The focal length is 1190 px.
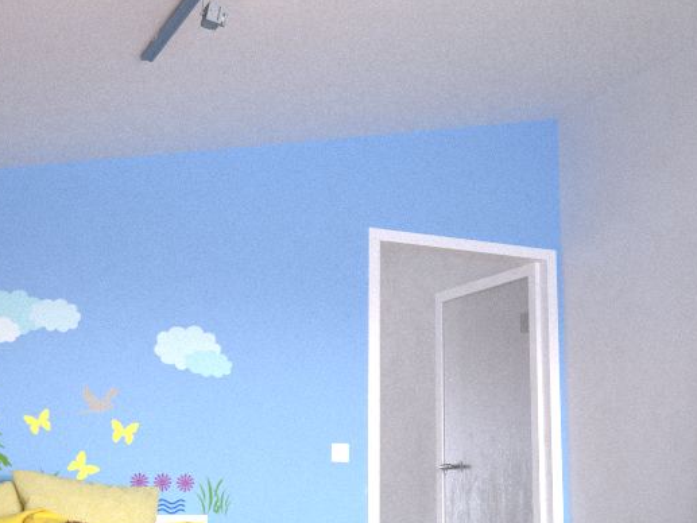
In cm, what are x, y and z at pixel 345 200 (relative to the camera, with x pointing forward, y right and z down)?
(552, -1, -28)

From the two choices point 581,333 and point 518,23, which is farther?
point 581,333

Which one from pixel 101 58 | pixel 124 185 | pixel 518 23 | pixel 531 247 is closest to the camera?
pixel 101 58

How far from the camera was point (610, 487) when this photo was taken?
17.8ft

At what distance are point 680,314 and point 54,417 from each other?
2646 millimetres

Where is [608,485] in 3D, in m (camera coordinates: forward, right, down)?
(5.42, 1.19, 1.03)

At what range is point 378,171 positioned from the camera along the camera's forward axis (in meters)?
5.62

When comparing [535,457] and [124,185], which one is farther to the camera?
[535,457]

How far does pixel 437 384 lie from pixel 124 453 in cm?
226

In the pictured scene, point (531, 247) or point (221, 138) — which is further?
point (531, 247)

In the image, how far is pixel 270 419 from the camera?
515cm

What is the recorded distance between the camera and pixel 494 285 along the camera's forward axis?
6.25 metres

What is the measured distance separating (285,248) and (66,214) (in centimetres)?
97

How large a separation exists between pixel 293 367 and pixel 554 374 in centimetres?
137

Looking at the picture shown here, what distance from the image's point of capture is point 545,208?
598 cm

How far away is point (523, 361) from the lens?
597 centimetres

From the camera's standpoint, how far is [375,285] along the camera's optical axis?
5.48 m

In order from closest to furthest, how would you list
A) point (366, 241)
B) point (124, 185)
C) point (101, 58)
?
1. point (101, 58)
2. point (124, 185)
3. point (366, 241)

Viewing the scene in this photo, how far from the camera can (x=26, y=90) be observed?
3998 millimetres

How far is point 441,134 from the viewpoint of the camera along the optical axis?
19.1 feet

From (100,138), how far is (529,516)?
2746 mm

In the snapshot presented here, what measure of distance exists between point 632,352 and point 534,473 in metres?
0.83

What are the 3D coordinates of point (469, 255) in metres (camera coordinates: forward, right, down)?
(5.83, 0.59, -0.03)
